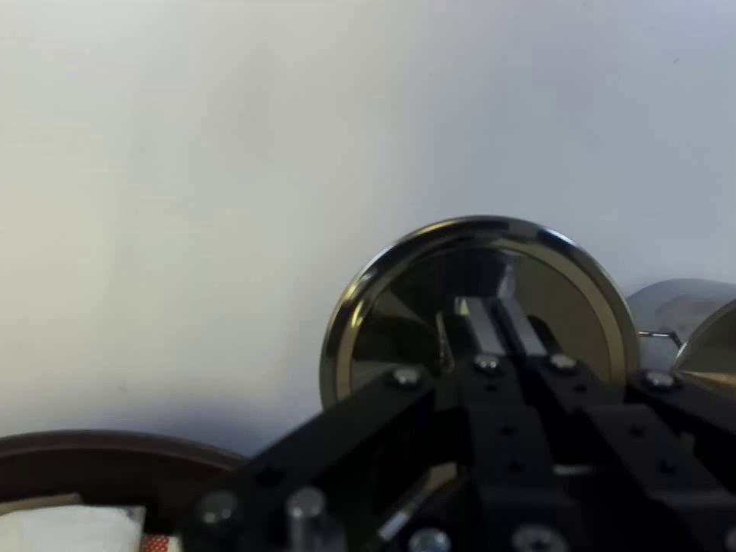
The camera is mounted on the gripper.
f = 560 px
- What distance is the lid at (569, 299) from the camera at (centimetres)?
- About 19.6 cm.
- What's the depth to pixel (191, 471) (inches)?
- About 9.5 in.
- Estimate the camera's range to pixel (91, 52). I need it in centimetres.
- About 25.2 cm.
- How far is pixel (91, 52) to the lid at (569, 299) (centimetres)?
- About 22.7 cm.
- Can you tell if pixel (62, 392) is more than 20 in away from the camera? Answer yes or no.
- No.
